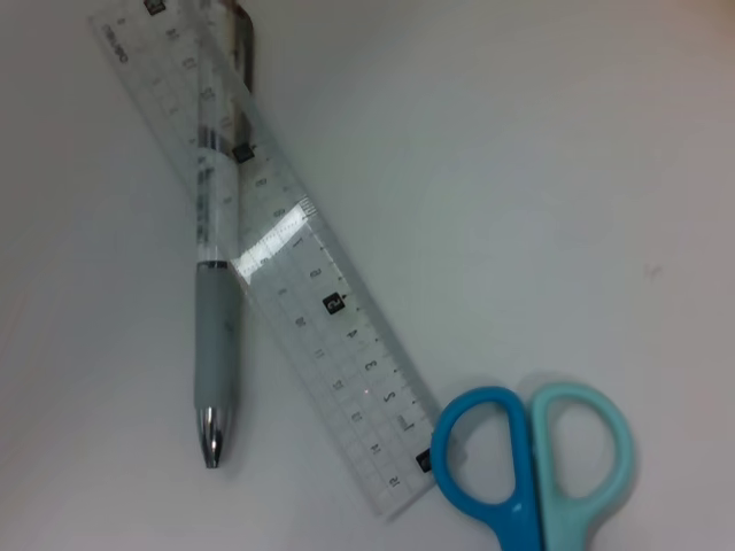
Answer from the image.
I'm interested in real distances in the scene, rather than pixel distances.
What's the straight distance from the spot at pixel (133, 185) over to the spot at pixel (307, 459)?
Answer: Approximately 4 in
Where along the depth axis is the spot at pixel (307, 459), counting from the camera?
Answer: Approximately 7 in
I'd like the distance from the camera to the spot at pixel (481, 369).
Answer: Approximately 8 in
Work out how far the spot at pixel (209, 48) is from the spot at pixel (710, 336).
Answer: Approximately 6 in
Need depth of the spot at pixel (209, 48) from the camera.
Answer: Approximately 8 in
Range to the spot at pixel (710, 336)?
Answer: Approximately 7 in
